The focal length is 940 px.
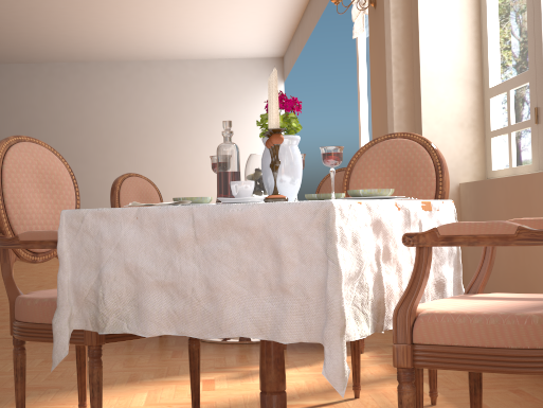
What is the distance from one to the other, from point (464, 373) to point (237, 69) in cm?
1654

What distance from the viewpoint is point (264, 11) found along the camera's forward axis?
1538 cm

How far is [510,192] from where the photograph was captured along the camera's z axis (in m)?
4.43

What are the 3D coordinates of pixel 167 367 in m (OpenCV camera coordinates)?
(-0.45, 0.71, 4.09)

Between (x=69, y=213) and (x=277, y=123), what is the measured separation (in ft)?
1.94

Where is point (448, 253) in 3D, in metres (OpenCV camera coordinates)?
(0.48, 0.13, 2.58)

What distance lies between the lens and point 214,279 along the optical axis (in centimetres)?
213

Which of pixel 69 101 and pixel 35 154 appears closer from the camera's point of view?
pixel 35 154

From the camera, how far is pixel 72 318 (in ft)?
7.77

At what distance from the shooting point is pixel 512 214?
4.41 metres

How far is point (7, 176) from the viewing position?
9.35ft

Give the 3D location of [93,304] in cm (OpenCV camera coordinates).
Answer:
(-44, 25, 233)

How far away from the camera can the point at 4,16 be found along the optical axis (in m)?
15.0

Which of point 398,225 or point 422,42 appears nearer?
point 398,225

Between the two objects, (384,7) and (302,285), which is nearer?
(302,285)

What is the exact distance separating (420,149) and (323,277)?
136cm

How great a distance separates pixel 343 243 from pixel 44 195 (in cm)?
131

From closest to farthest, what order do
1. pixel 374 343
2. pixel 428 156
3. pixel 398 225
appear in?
pixel 398 225, pixel 428 156, pixel 374 343

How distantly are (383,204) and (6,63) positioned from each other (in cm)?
1842

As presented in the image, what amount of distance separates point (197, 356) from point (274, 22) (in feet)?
45.6

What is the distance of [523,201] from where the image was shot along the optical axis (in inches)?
168

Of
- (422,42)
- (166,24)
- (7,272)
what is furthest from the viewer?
(166,24)

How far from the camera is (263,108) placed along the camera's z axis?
1990 cm
